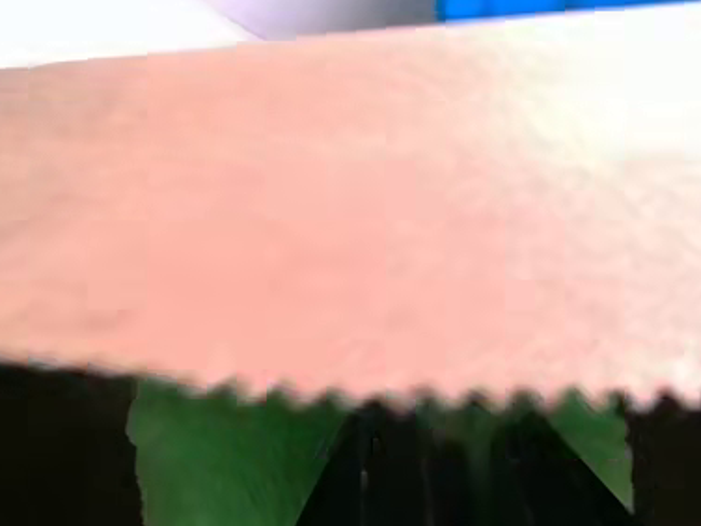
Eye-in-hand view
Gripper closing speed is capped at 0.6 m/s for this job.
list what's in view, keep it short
Pink sheet-like item with a zigzag edge, green surface, dark gripper parts, bit of blue, white and grey background
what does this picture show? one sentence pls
A blurry close-up of a pink, sheet-like item with a serrated edge, in front of the camera above green and dark areas.
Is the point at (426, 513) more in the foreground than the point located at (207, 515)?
Yes.
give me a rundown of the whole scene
A smooth pink surface fills most of the view, with a bright glare at the upper right and a zigzag lower edge. Below it are a green area and dark shapes that look like gripper parts. White, grey and a bit of bright blue show along the top.
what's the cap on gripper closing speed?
It's capped at 0.6 m/s.
